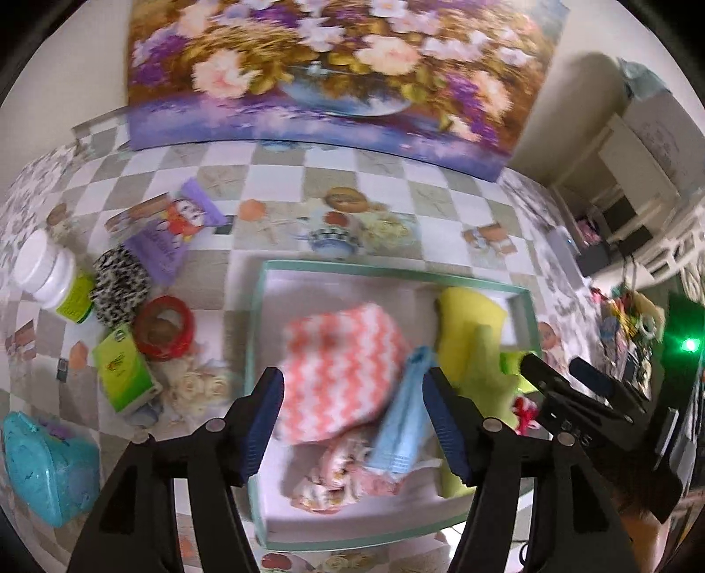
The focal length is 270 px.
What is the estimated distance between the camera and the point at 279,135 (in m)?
0.298

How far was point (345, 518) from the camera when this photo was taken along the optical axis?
0.567ft

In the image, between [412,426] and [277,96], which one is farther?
[277,96]

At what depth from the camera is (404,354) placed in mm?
184

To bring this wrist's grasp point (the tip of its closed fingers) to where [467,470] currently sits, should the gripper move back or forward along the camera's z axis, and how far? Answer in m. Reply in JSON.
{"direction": "back", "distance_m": 0.069}

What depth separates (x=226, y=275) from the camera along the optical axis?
0.227m

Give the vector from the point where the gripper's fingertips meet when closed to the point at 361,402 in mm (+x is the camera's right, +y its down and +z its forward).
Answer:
(7, 27, 31)

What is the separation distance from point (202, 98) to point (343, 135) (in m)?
0.199

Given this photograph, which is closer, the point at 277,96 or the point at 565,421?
the point at 565,421

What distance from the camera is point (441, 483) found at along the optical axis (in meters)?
0.199

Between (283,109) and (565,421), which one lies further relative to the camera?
(283,109)

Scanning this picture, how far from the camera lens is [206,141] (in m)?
0.282

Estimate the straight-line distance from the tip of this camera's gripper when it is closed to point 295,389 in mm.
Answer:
48

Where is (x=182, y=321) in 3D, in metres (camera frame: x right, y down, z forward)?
(-0.138, 0.015, 0.190)

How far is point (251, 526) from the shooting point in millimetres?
154

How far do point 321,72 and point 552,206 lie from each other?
51.1 centimetres

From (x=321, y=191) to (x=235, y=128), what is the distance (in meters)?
0.158

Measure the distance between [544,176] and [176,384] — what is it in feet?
2.457

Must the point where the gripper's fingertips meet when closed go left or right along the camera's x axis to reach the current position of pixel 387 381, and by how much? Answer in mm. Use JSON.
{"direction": "right", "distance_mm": 24}

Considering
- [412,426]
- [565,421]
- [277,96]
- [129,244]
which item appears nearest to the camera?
[565,421]

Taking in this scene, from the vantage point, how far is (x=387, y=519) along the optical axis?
7.03 inches

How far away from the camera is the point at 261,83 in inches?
9.25

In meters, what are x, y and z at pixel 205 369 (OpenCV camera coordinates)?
(-0.120, 0.055, 0.195)

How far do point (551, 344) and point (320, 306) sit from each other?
308 mm

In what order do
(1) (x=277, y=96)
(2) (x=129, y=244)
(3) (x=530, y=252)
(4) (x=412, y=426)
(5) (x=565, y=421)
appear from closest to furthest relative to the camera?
(5) (x=565, y=421)
(4) (x=412, y=426)
(2) (x=129, y=244)
(1) (x=277, y=96)
(3) (x=530, y=252)

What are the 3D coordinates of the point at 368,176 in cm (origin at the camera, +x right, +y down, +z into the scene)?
(2.1, -15.8, 31.1)

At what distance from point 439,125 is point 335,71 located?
16.1 cm
